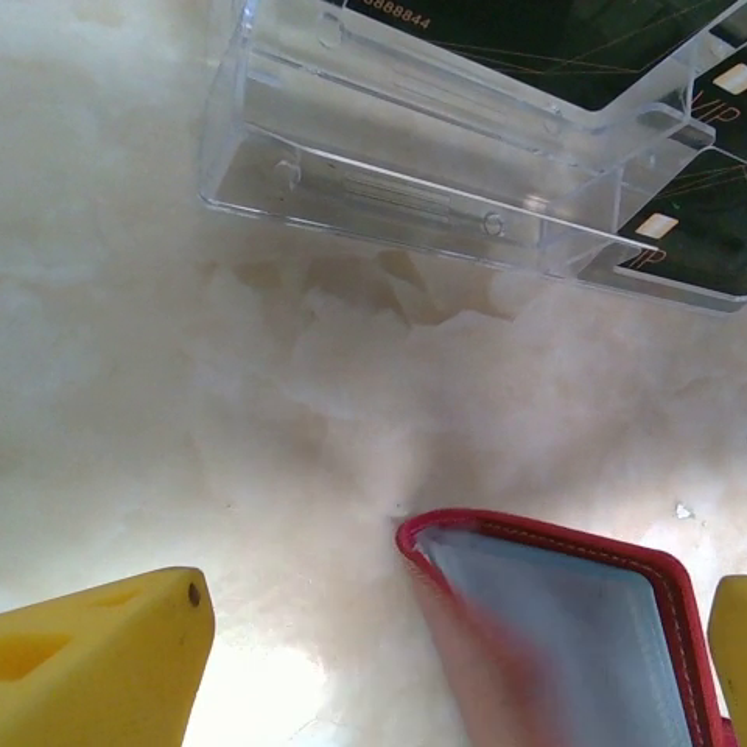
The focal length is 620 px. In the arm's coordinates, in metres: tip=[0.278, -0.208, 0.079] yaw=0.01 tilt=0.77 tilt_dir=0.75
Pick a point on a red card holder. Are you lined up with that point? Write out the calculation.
Red card holder: at (500, 669)
Spot straight below the gripper: (302, 527)
Error right in the picture ≈ 0.042 m
Error up in the picture ≈ -0.035 m
Picture right, in the arm's axes = (cos(yaw), sin(yaw)) = (cos(0.01), sin(0.01)) = (1.000, 0.010)
Picture up, in the arm's axes = (-sin(yaw), cos(yaw)) = (-0.010, 1.000)
Move = error right × picture right + error up × picture up = 0.042 × (1.000, 0.010) + (-0.035) × (-0.010, 1.000) = (0.042, -0.035) m
New position = tip + move = (0.278, -0.208) + (0.042, -0.035) = (0.320, -0.243) m
Distance to move = √(0.042² + (-0.035)²) = 0.055 m
Lined up (within 0.02 m)? 0.055 ≥ 0.02, so no
